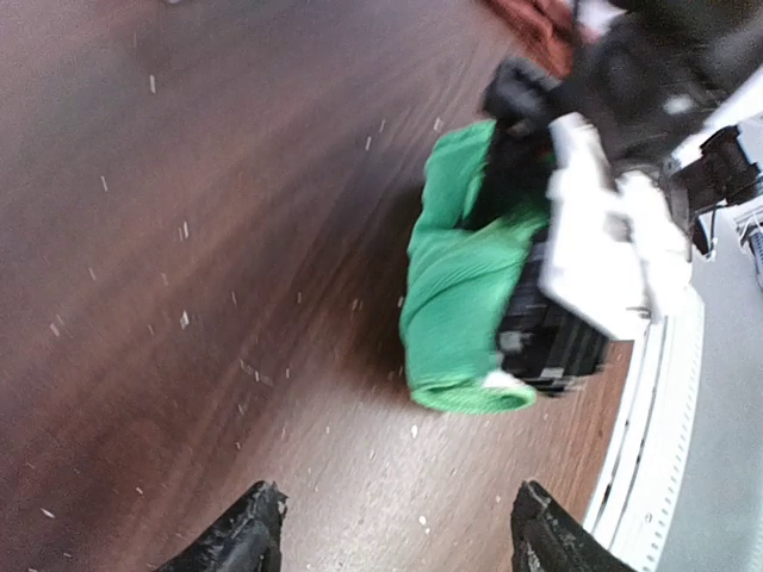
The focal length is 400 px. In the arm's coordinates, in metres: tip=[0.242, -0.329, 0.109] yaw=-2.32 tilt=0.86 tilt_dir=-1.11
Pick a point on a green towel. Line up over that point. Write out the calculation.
Green towel: at (461, 271)
Spot straight below the gripper: (316, 474)
Error right in the image ≈ 0.043 m
Error up in the image ≈ 0.087 m
Image right, in the arm's axes = (cos(yaw), sin(yaw)) = (cos(-2.32), sin(-2.32)) = (-0.681, -0.732)
Image up, in the arm's axes = (-sin(yaw), cos(yaw)) = (0.732, -0.681)
Move = error right × image right + error up × image up = 0.043 × (-0.681, -0.732) + 0.087 × (0.732, -0.681) = (0.034, -0.091) m
Goal = tip + move = (0.242, -0.329) + (0.034, -0.091) = (0.276, -0.420) m
Length of the move = √(0.034² + (-0.091)²) = 0.097 m
Lined up to begin with (within 0.02 m)? 0.097 ≥ 0.02, so no
